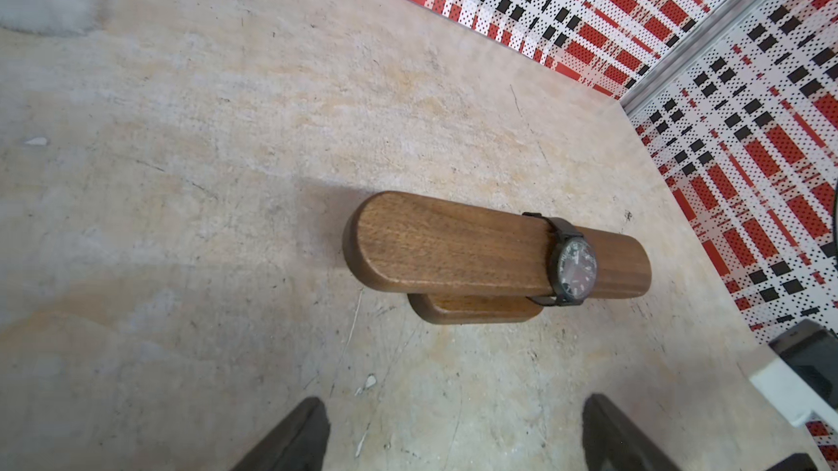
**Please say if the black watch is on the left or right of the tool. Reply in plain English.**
Easy: right.

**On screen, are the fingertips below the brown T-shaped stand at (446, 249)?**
Yes.

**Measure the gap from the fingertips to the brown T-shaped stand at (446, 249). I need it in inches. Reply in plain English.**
Something like 3.6 inches.

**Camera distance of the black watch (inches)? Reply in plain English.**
Estimated at 8.7 inches.

